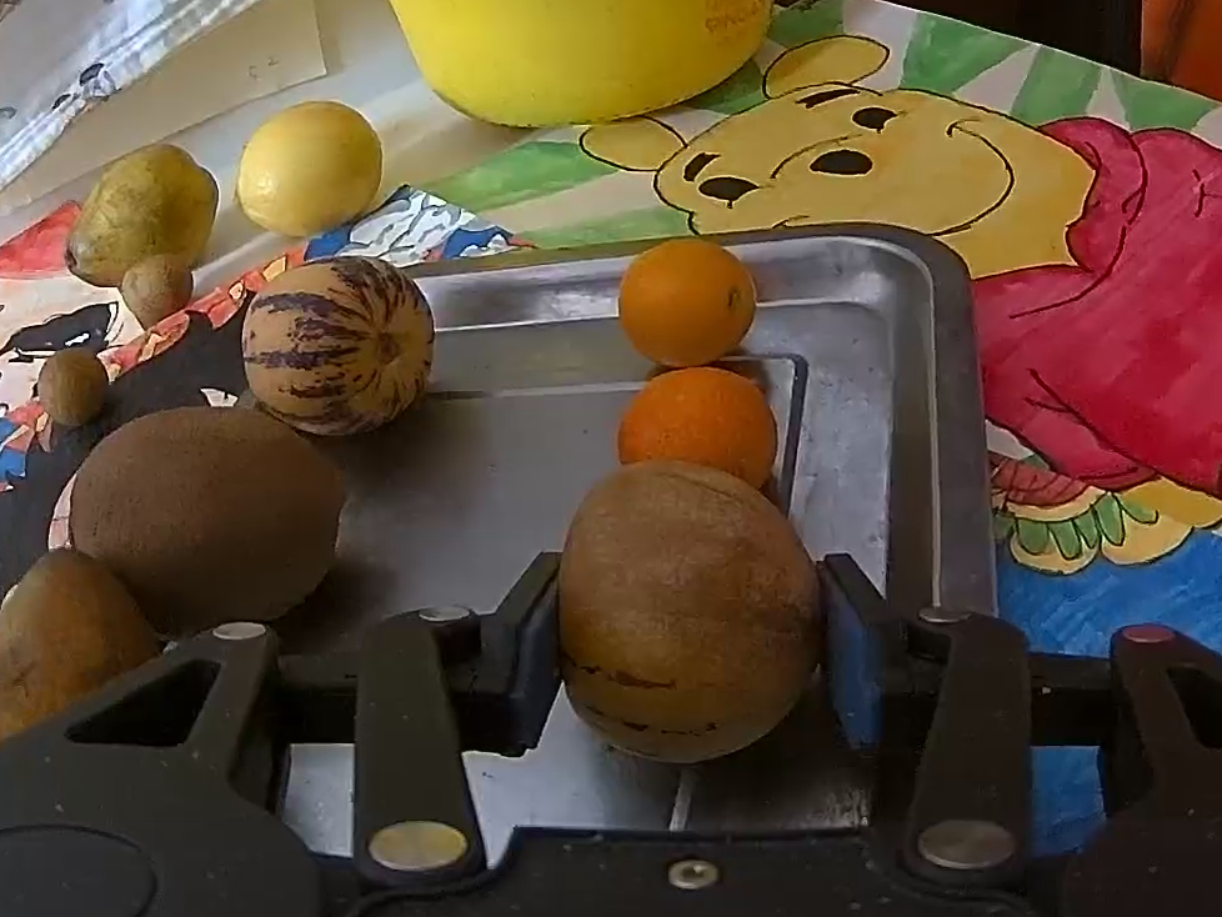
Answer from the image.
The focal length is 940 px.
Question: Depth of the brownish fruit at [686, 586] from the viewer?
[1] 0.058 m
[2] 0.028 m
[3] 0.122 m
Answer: 3

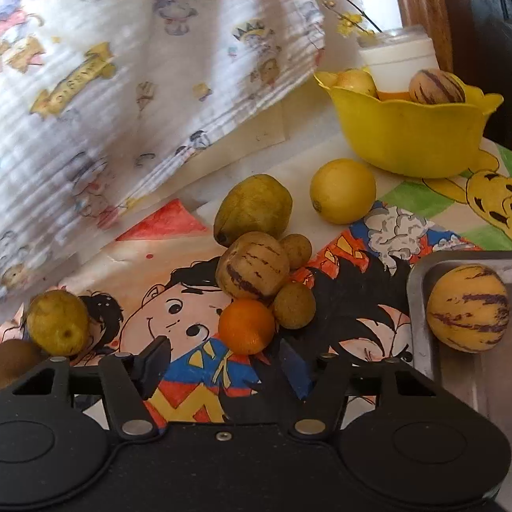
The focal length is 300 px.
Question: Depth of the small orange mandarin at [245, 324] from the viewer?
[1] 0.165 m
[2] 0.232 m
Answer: 1

